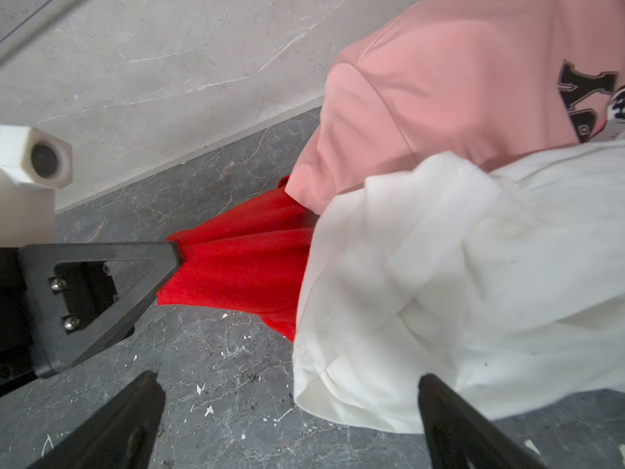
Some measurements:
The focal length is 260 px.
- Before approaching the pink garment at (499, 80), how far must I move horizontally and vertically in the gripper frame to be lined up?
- Move the gripper 5.5 in to the right and 3.7 in up.
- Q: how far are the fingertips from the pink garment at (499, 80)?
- I'd put it at 8.4 in.
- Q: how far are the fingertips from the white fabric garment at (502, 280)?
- I'd put it at 4.8 in.
